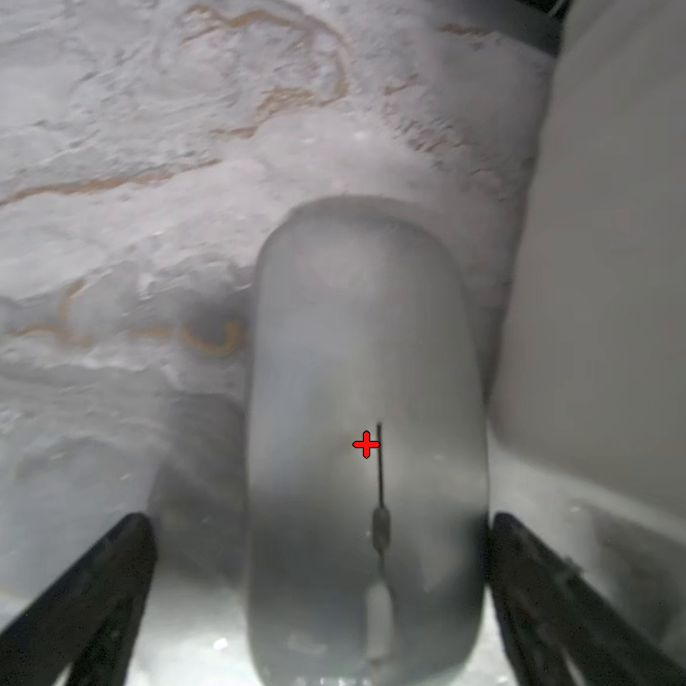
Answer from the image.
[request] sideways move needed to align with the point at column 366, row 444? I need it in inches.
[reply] right: 0.4 in
